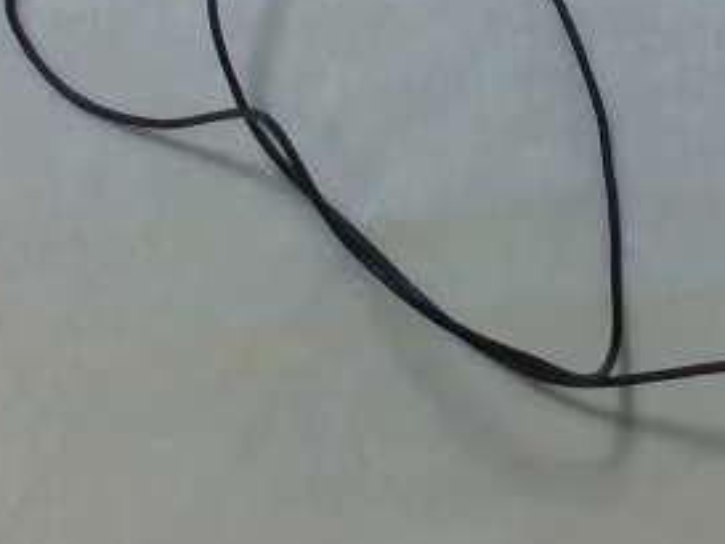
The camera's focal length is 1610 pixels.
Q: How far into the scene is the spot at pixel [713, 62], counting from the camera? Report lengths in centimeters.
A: Around 41.7 cm.
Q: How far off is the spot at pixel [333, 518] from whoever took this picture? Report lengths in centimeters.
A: Around 35.7 cm.
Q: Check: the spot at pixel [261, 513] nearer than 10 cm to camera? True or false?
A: False.
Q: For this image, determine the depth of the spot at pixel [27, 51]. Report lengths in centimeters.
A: Around 43.0 cm.
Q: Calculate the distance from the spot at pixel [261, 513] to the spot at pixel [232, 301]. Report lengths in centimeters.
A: Around 5.6 cm.
